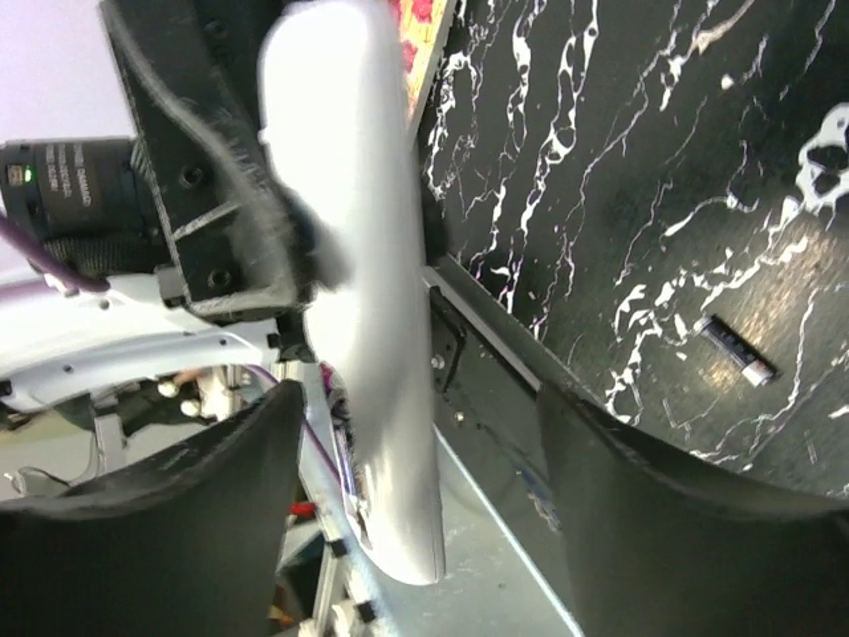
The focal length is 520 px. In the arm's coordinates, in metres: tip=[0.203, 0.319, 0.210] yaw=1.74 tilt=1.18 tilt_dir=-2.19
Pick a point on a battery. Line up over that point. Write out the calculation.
Battery: at (756, 368)
Going straight down, the gripper lands at: (777, 331)
Offset right in the picture ~ -0.006 m
Offset up in the picture ~ -0.019 m
Picture right, in the arm's axes = (cos(yaw), sin(yaw)) = (cos(1.74), sin(1.74)) = (-0.168, 0.986)
Picture up, in the arm's axes = (-sin(yaw), cos(yaw)) = (-0.986, -0.168)
Move = offset right * picture right + offset up * picture up = -0.006 * (-0.168, 0.986) + (-0.019) * (-0.986, -0.168) = (0.020, -0.003) m
Goal = tip + move = (0.203, 0.319) + (0.020, -0.003) = (0.223, 0.316) m
Distance to move = sqrt(0.020**2 + (-0.003)**2) = 0.02022 m
Lined up before moving (within 0.02 m)? 0.02022 >= 0.02, so no
